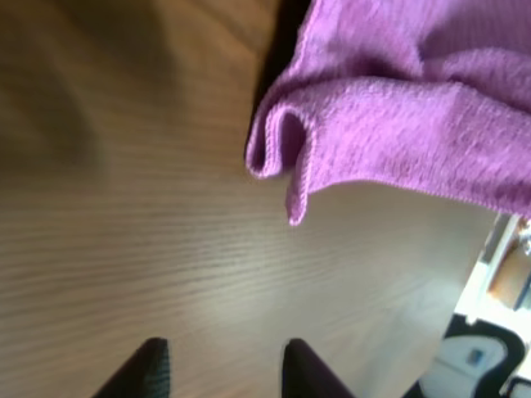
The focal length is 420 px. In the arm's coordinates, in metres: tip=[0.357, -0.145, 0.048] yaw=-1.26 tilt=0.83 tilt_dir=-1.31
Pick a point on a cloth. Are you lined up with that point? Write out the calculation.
Cloth: at (448, 93)
Where the gripper would land, going straight down: (81, 258)
Gap right in the picture ≈ 0.195 m
Gap up in the picture ≈ 0.026 m
Picture right, in the arm's axes = (cos(yaw), sin(yaw)) = (cos(-1.26), sin(-1.26)) = (0.306, -0.952)
Picture up, in the arm's axes = (-sin(yaw), cos(yaw)) = (0.952, 0.306)
Move = gap right · picture right + gap up · picture up = 0.195 · (0.306, -0.952) + 0.026 · (0.952, 0.306) = (0.084, -0.178) m
Goal = tip + move = (0.357, -0.145) + (0.084, -0.178) = (0.441, -0.323) m
Distance to move = √(0.084² + (-0.178)²) = 0.197 m
Lined up (within 0.02 m)? 0.197 ≥ 0.02, so no
